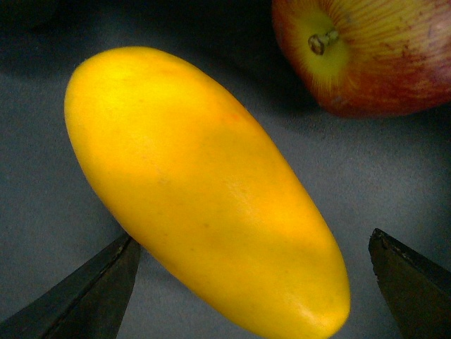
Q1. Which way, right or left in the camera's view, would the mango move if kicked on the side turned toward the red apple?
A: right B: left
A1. B: left

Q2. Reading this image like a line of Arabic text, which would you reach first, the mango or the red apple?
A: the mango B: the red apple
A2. B: the red apple

